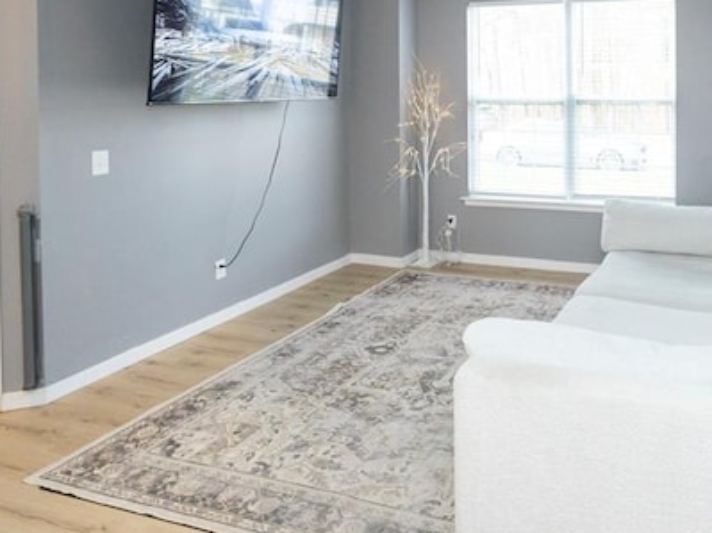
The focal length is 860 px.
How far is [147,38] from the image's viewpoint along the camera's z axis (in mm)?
4623

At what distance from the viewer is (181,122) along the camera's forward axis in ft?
16.3

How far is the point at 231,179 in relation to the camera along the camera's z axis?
5.50 metres

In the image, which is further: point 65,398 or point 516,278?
point 516,278

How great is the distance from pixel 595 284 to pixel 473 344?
221 cm

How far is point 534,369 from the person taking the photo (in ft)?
8.04

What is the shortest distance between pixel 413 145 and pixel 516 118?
34.4 inches

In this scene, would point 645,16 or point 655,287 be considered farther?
point 645,16

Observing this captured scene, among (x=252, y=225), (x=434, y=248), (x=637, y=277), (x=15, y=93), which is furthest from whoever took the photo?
(x=434, y=248)

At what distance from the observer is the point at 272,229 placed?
19.9ft

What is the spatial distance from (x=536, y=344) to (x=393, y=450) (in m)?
1.14

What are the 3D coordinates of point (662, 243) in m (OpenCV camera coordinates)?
(1.88, -0.14, 5.32)

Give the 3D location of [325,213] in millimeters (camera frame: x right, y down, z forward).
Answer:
(-243, -429, 6876)

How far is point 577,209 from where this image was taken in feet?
22.5

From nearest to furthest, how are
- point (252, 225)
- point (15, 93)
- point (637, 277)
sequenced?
point (15, 93) → point (637, 277) → point (252, 225)

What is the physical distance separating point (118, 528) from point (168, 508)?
7.4 inches

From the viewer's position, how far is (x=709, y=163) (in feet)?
21.1

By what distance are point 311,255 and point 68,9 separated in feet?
9.96

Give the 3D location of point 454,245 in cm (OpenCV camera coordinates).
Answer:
(84, -18, 740)

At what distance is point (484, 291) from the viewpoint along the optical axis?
247 inches

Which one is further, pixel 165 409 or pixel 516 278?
pixel 516 278

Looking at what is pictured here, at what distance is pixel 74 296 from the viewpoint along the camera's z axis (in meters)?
4.21

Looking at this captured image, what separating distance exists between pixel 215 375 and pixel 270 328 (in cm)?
95
